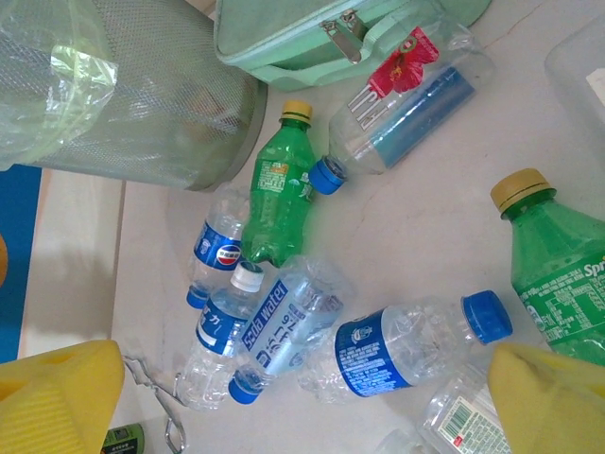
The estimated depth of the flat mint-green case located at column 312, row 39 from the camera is 30.6 centimetres.
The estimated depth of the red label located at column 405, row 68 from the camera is 26.4 centimetres.
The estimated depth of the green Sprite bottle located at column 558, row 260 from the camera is 18.5 centimetres.
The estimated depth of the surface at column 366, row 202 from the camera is 33.7 centimetres.
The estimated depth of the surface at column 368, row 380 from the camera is 25.2 centimetres.
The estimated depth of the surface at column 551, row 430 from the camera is 7.2 centimetres.
